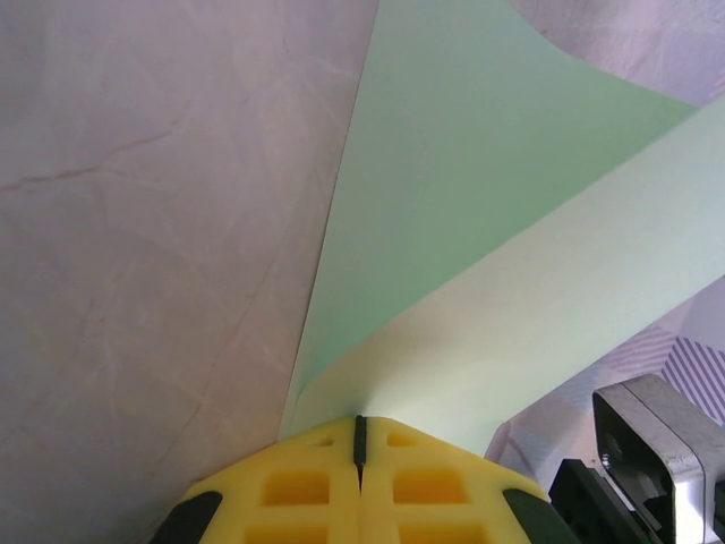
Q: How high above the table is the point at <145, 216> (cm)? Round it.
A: 0
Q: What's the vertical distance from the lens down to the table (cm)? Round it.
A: 5
